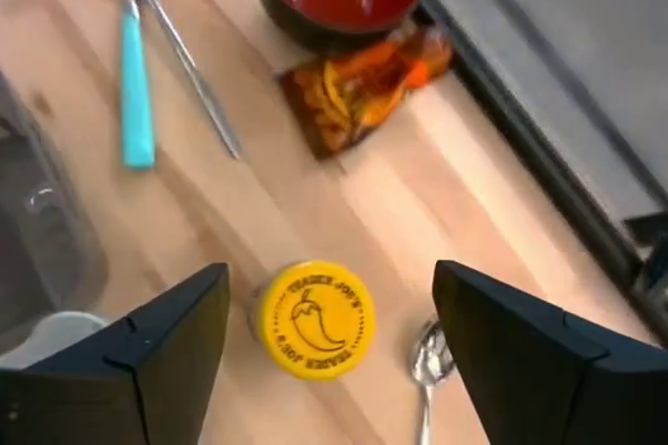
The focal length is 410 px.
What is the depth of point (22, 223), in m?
0.253
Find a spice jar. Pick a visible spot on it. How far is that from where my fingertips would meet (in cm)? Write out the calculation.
Where the fingertips would meet: pixel (341, 283), depth ~ 10.9 cm
Spice jar: pixel (314, 317), depth ~ 16.6 cm
Forward = object depth - fingertip depth = 16.6 - 10.9 = 5.7 cm
Right of the fingertips ~ -0.5 cm
Down from the fingertips ~ 2.3 cm
Straight-line distance = sqrt(forward**2 + right**2 + down**2) = sqrt(5.7**2 + (-0.5)**2 + 2.3**2) = 6.2 cm
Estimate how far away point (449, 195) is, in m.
0.309
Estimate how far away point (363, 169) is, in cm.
30.1
